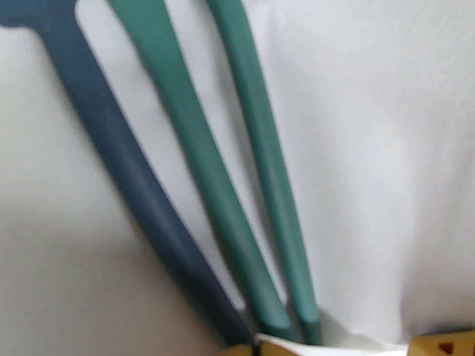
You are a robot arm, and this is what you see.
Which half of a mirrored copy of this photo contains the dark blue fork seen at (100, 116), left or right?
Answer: right
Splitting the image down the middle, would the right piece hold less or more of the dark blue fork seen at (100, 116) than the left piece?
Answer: less
